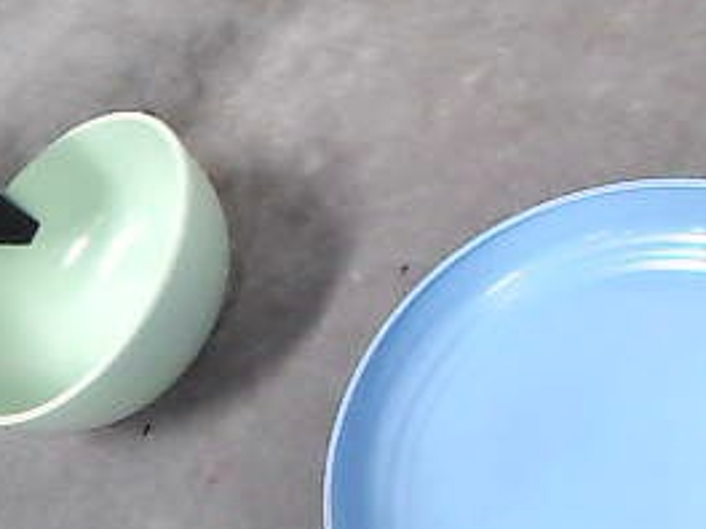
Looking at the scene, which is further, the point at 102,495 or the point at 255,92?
the point at 255,92

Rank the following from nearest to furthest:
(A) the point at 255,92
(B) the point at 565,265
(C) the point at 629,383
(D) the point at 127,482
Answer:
(C) the point at 629,383 → (B) the point at 565,265 → (D) the point at 127,482 → (A) the point at 255,92

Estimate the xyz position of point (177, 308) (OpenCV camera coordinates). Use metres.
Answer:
(-0.066, 0.017, 0.450)

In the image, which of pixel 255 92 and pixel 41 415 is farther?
pixel 255 92

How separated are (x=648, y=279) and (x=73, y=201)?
25.7 centimetres

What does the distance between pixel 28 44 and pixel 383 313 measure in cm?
31.7

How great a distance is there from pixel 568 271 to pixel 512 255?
0.067 feet

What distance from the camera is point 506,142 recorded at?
0.483 meters

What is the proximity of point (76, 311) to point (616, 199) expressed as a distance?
24.0cm

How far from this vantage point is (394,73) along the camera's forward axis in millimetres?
533

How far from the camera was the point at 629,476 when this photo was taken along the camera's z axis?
1.249 ft

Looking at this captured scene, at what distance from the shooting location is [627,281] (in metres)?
0.417

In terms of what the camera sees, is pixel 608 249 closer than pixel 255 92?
Yes

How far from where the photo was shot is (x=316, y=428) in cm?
44.4

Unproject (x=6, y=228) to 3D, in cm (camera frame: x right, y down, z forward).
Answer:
(-14.4, -1.5, 50.0)

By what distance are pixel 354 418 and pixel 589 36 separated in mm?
197

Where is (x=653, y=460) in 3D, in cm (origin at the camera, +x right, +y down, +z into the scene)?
(9.4, 6.2, 38.0)

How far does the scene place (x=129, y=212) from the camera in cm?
53.0

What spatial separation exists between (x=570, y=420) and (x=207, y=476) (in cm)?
14.1

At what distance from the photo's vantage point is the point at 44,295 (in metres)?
0.524

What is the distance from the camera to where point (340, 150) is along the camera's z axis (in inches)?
20.47

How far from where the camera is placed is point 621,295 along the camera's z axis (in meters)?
0.416

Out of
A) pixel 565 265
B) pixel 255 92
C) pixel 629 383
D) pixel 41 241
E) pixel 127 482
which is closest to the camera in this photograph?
pixel 629 383
